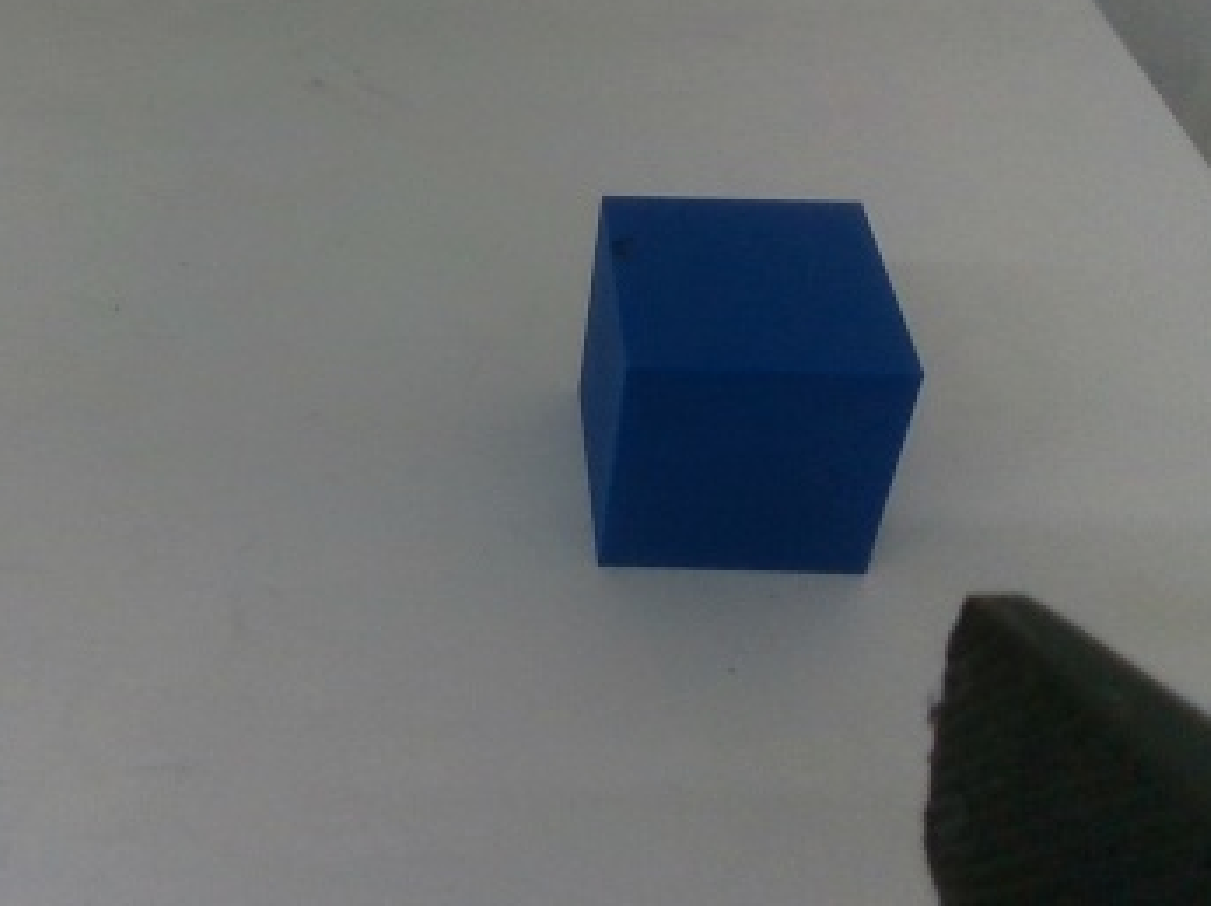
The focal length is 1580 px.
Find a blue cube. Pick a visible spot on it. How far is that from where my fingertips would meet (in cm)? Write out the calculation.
Where the fingertips would meet: at (471, 694), depth ≈ 11.9 cm
Blue cube: at (747, 383), depth ≈ 27.3 cm
Forward = object depth - fingertip depth = 27.3 - 11.9 = 15.4 cm
Right of the fingertips ≈ 5.6 cm
Down from the fingertips ≈ -1.3 cm
Distance = sqrt(forward^2 + right^2 + down^2) = sqrt(15.4^2 + 5.6^2 + (-1.3)^2) = 16.4 cm
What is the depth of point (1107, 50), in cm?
47.0
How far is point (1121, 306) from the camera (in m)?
0.373
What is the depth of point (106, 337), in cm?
35.5
